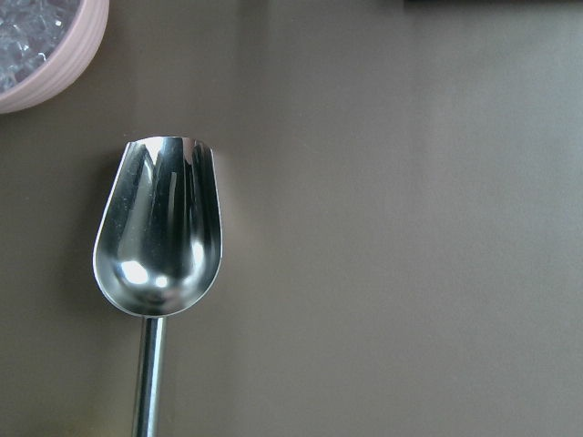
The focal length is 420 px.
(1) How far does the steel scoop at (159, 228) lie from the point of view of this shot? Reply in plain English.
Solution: The depth is 0.344 meters.
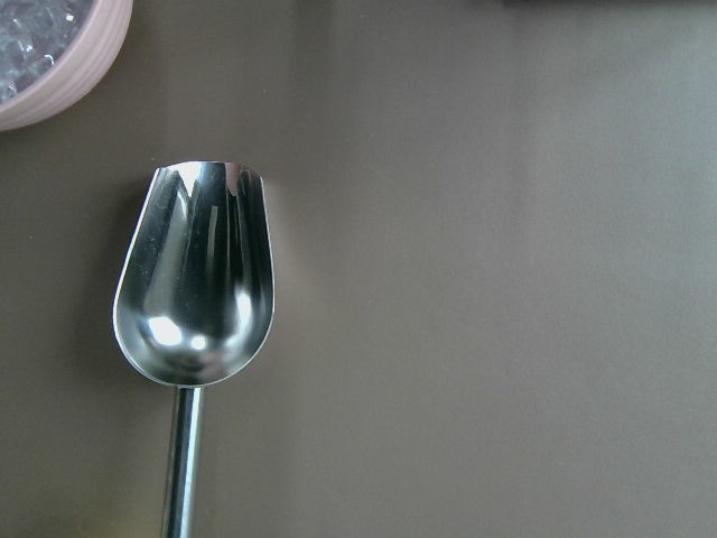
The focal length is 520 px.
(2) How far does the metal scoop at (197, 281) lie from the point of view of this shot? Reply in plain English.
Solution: The depth is 0.339 meters.
